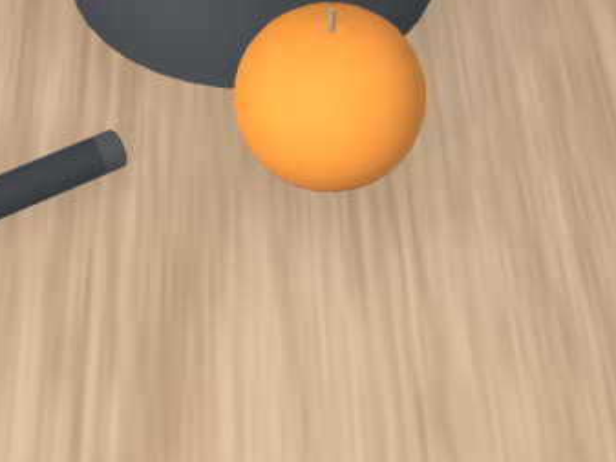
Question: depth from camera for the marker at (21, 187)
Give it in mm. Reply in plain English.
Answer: I'd estimate 605 mm.

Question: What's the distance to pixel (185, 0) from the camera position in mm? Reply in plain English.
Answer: 629 mm from the camera.

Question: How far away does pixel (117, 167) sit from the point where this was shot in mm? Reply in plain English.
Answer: Roughly 623 mm.

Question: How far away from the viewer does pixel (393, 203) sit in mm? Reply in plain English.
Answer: I'd estimate 620 mm.

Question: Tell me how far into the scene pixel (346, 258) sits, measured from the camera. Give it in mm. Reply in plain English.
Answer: The depth is 601 mm.

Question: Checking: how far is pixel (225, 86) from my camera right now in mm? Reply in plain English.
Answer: Depth: 661 mm.

